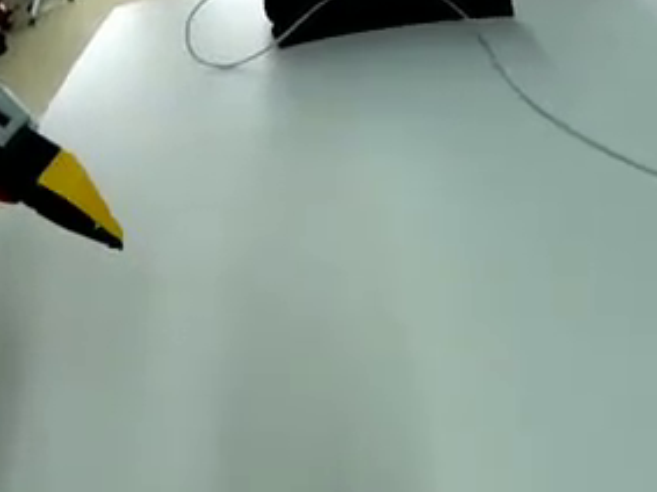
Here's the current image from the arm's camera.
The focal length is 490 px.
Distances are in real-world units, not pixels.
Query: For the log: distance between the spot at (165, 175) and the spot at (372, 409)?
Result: About 203 millimeters.
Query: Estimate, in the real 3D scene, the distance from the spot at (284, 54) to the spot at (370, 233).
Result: Approximately 213 millimeters.
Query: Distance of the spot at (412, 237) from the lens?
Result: I'd say 253 millimeters.
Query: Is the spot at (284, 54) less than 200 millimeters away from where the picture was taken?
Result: nope
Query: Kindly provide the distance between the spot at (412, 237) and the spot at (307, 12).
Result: Somewhere around 247 millimeters.
